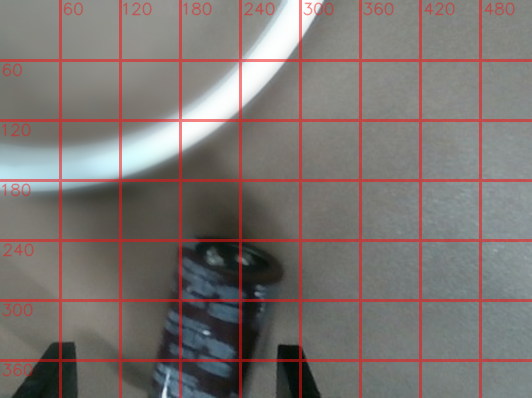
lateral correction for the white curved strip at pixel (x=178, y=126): Right: 0.3 cm
